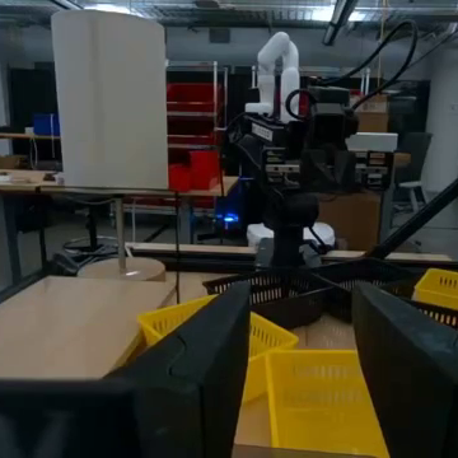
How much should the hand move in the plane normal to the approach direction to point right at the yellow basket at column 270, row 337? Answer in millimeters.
13 to the left / 198 down
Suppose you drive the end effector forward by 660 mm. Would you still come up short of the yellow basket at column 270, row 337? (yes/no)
no
